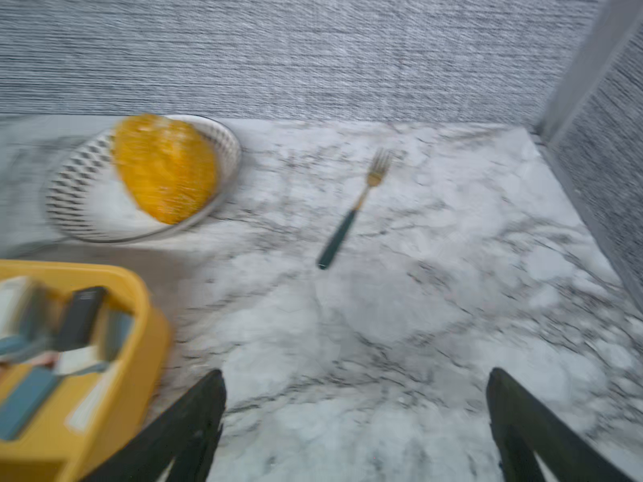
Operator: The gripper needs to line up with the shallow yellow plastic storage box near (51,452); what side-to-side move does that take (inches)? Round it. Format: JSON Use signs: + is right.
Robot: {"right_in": -9}
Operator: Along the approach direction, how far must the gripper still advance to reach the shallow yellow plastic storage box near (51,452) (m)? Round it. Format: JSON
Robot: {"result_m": 0.05}
